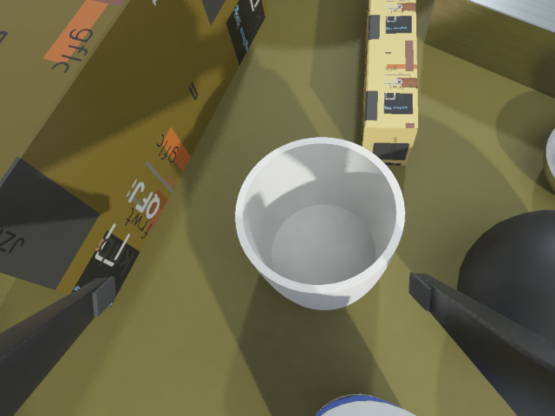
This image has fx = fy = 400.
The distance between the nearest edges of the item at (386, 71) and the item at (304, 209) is 25 millimeters.
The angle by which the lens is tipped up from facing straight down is 24 deg.
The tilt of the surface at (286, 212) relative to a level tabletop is 83 deg.
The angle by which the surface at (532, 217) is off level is 56 deg.
